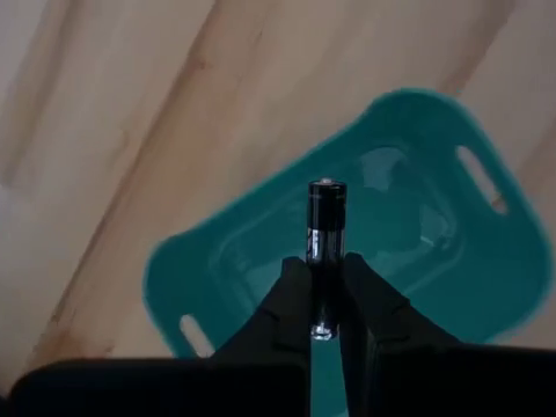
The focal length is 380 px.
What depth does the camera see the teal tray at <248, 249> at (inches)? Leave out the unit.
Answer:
8.4
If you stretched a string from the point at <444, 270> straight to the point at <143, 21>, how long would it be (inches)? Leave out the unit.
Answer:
8.5
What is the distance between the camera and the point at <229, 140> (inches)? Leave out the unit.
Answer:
8.4
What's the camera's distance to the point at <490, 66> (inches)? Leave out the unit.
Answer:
7.6
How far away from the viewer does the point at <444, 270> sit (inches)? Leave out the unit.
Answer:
7.7
